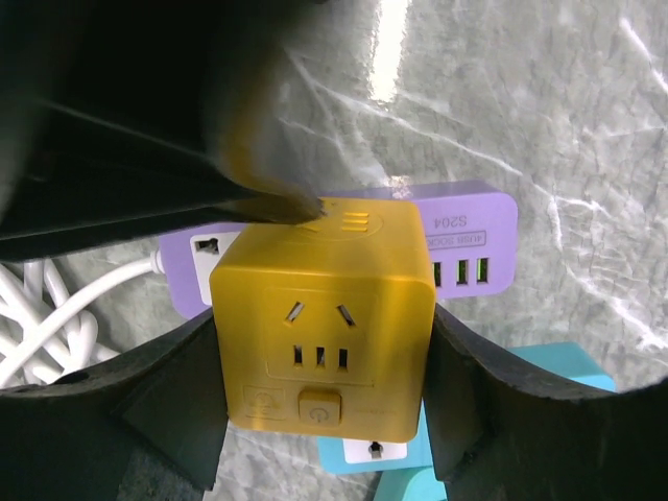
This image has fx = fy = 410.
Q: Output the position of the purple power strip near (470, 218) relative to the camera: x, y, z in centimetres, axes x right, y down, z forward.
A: (5.6, -1.3, 18.0)
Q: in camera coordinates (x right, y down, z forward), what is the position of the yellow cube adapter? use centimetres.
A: (-0.5, 1.4, 10.5)
